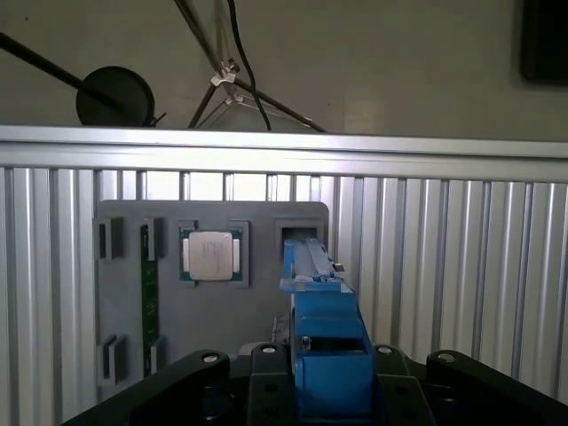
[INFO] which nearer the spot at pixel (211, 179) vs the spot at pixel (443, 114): the spot at pixel (211, 179)
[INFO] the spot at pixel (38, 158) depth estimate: 31.2 centimeters
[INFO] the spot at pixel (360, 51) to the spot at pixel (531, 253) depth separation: 78.2 centimeters
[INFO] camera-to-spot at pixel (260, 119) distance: 107.1 centimeters
